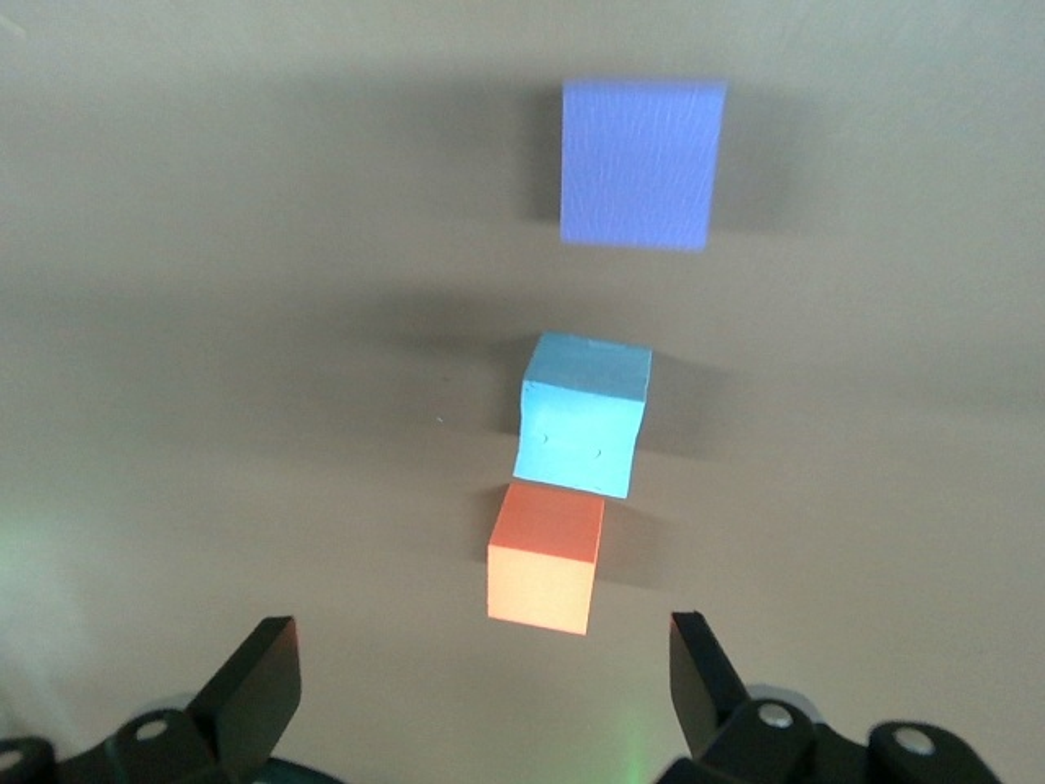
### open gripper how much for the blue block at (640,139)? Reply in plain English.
Measured across, the blue block at (640,139) comes to 6 centimetres.

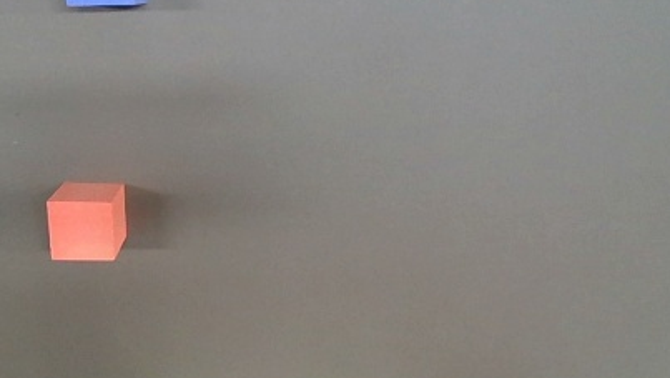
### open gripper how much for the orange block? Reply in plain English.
Measured across, the orange block comes to 7 centimetres.

